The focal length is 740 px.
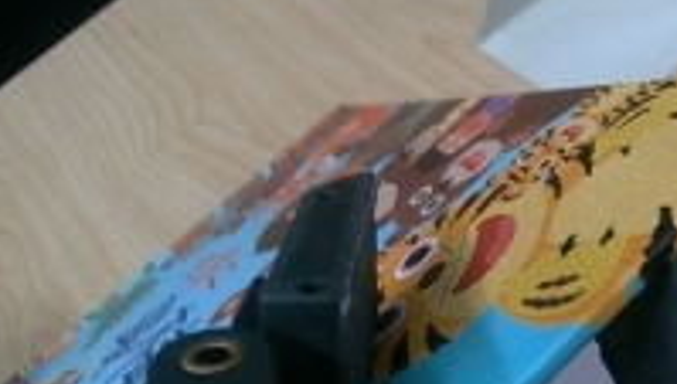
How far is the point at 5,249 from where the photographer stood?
1.323 feet

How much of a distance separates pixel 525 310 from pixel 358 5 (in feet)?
1.10

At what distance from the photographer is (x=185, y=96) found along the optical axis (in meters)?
0.42

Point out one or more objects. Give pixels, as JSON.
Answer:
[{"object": "cover", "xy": [549, 192]}]

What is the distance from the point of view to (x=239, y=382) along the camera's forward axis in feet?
0.23

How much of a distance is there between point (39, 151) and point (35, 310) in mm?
132

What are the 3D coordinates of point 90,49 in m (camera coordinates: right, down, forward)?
(-0.165, -0.096, 0.519)

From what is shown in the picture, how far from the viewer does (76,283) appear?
0.36m

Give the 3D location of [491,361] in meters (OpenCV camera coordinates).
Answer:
(0.018, 0.019, 0.083)

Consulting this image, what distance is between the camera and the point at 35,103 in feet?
1.64

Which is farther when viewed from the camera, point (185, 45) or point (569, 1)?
point (185, 45)

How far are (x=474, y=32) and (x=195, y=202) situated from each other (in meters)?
0.15

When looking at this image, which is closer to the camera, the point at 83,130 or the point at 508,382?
the point at 508,382

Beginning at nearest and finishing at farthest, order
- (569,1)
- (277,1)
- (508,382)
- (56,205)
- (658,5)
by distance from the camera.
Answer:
(508,382), (658,5), (569,1), (56,205), (277,1)

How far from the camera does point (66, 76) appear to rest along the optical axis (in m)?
0.51

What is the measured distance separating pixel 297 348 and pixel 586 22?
0.27 meters

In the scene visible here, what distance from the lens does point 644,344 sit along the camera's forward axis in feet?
0.28

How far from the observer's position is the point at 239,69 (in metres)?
0.41
